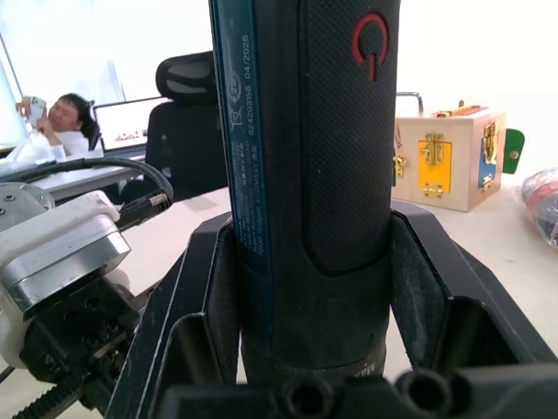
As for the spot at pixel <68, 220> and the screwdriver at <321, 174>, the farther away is the spot at pixel <68, 220>.
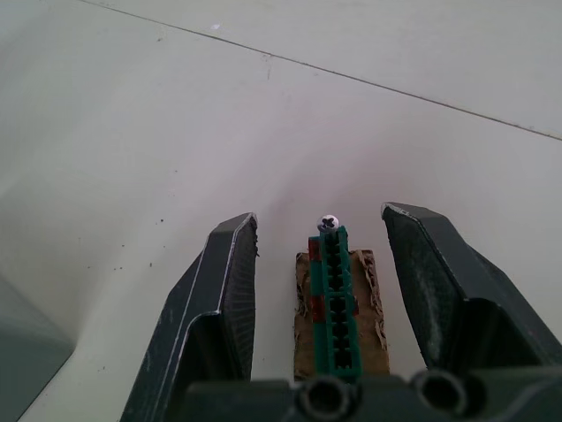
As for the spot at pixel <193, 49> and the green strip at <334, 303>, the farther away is the spot at pixel <193, 49>.
